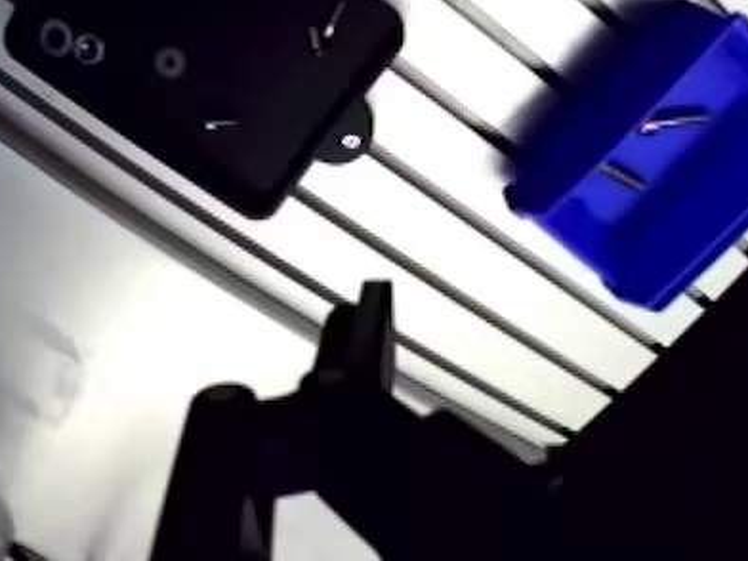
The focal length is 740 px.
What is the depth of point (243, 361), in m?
0.48
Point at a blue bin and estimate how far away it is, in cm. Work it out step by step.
Location: (647, 193)
Edge pixels: (599, 82), (743, 232)
Span in the image = √((743 − 599)² + (232 − 82)²) = 208 px
Real span ≈ 12.1 cm
Distance = focal length × real span ÷ span in the image = 740 × 12.1 ÷ 208 = 43.0 cm
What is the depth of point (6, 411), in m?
0.49
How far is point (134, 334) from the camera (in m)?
0.47
